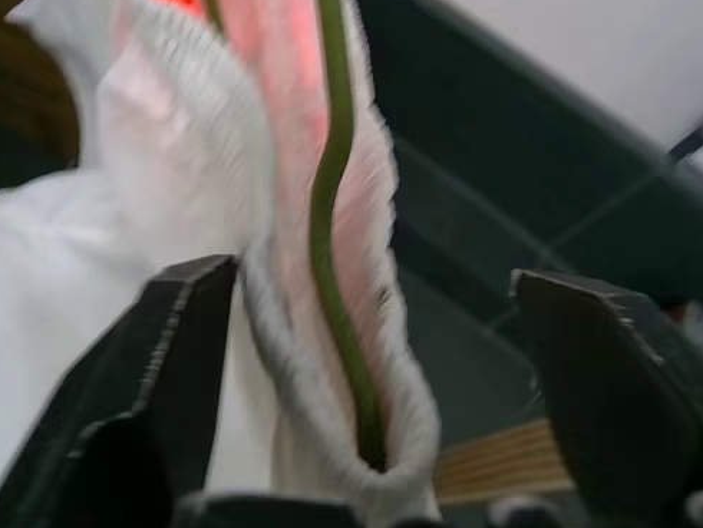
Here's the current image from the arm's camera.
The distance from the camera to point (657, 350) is 7.1 cm.
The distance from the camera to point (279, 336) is 8.9 cm.
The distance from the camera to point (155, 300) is 7.6 cm.
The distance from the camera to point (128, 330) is 7.0 cm.
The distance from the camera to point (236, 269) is 9.0 cm.
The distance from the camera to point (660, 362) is 6.9 cm.
